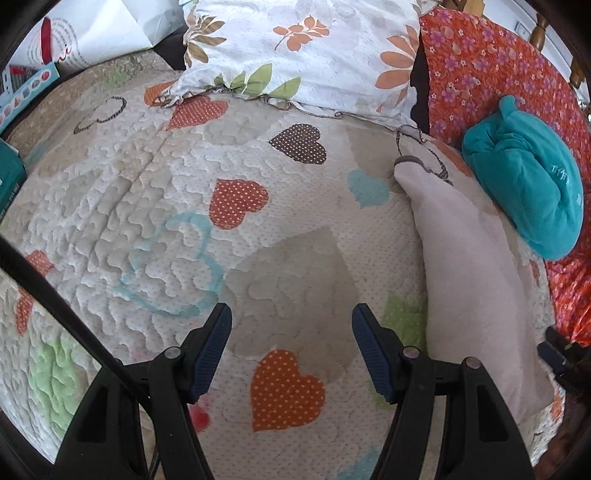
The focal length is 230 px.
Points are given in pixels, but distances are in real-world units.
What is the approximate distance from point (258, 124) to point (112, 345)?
291mm

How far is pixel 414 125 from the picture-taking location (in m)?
0.340

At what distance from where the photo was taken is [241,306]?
6.35 inches

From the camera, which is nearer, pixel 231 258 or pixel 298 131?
pixel 231 258

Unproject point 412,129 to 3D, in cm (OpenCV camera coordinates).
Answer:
(19.6, -19.3, 29.9)

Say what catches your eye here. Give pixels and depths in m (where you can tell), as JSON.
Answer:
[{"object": "quilted cream bedspread", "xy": [122, 207], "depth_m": 0.179}, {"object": "orange floral blanket", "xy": [480, 74]}]

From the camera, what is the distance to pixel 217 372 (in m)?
0.132

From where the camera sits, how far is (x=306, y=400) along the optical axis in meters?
0.131

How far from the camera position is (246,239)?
0.191 metres

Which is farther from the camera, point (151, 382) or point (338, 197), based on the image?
point (338, 197)

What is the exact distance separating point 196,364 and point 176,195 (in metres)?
0.180

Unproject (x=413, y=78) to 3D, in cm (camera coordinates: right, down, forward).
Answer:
(23.0, -32.0, 29.6)

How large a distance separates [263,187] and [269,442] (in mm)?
222

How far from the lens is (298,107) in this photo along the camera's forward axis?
0.949ft

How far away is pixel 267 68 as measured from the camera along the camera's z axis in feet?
0.843

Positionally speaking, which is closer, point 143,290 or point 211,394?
point 211,394

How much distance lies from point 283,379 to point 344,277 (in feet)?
0.311

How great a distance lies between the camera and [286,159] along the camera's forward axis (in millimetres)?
245
